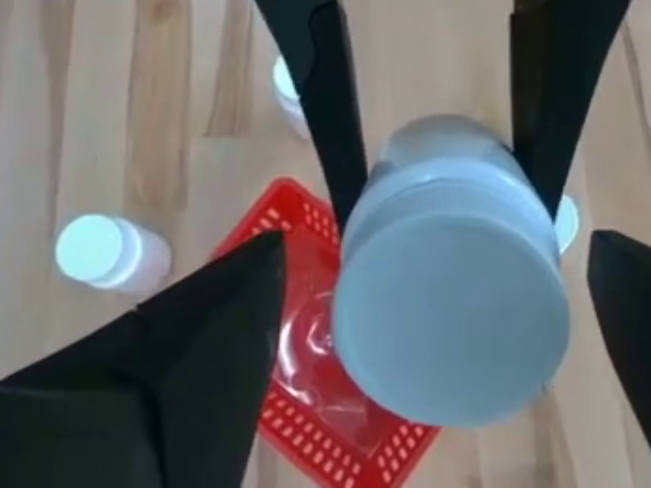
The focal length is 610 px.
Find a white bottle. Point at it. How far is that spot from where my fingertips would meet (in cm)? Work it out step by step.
Where the fingertips would meet: at (454, 262), depth ≈ 10.9 cm
White bottle: at (111, 256), depth ≈ 32.3 cm
Forward = object depth - fingertip depth = 32.3 - 10.9 = 21.4 cm
Right of the fingertips ≈ -16.1 cm
Down from the fingertips ≈ 3.3 cm
Distance = sqrt(forward^2 + right^2 + down^2) = sqrt(21.4^2 + (-16.1)^2 + 3.3^2) = 27.0 cm
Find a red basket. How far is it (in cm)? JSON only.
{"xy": [353, 445], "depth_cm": 35.3}
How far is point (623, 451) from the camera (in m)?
0.360
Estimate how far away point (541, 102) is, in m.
0.123
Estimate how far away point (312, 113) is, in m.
0.122
